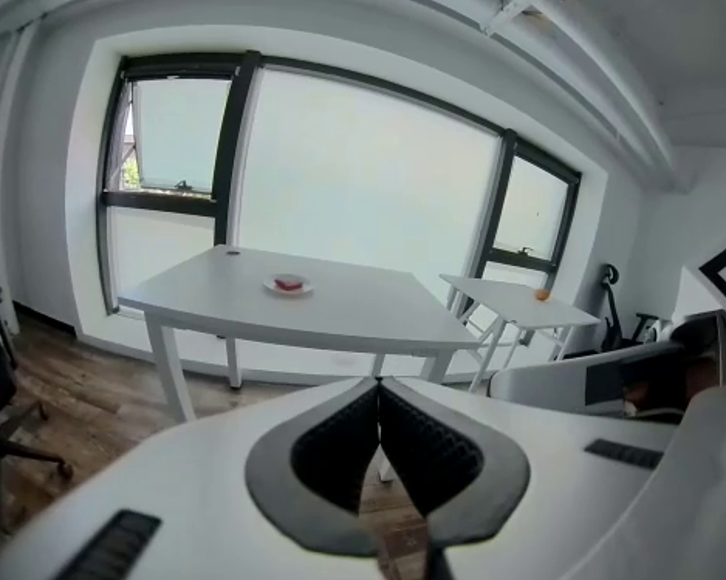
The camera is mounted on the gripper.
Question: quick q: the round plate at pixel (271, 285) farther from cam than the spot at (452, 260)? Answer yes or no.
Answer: no

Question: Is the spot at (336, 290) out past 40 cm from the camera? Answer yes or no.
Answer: yes

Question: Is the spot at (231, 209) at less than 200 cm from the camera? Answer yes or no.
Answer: yes

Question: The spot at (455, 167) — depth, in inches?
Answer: 49.4 in

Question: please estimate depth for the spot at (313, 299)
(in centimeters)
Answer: 61.6 cm

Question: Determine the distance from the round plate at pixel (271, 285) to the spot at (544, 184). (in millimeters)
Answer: 1989 mm

